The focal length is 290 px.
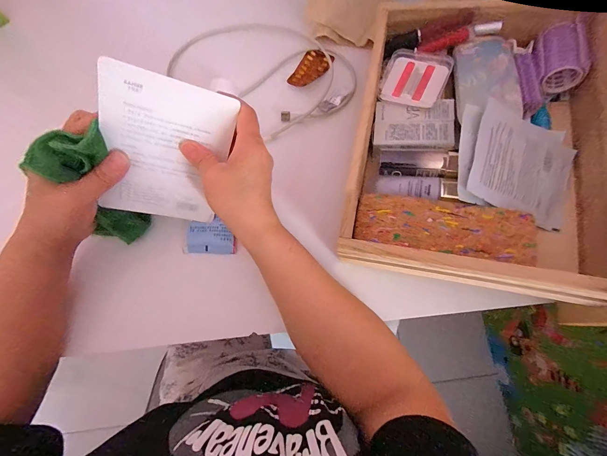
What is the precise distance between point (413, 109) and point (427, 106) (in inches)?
0.64

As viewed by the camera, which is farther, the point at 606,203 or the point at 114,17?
the point at 114,17

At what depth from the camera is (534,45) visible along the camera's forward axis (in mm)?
343

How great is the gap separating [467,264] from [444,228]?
0.04 meters

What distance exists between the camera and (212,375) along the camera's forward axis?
0.47 meters

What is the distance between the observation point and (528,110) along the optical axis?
0.32m

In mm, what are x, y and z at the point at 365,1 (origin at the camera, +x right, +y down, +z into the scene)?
(89, -327, 414)

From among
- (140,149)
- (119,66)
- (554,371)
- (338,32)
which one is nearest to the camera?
(119,66)

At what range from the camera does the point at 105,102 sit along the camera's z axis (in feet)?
0.80

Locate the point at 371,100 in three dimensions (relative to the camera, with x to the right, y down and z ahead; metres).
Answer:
(0.076, -0.142, 0.320)

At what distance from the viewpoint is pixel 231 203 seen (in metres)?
0.26

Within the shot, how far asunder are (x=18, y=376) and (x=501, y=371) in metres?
1.16

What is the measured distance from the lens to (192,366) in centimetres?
48.7

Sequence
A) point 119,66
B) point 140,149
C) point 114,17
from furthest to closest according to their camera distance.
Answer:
point 114,17, point 140,149, point 119,66

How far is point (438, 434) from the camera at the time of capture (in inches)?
9.16

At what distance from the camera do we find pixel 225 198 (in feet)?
0.84

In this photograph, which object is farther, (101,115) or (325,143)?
(325,143)

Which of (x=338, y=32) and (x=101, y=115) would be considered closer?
(x=101, y=115)

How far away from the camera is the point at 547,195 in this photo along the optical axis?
11.79 inches

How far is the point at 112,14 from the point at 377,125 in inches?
19.72

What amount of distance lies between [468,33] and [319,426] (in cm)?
44.7

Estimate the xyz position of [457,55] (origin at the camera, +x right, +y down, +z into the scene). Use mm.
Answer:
(184, -206, 342)

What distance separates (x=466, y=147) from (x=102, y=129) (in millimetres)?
338
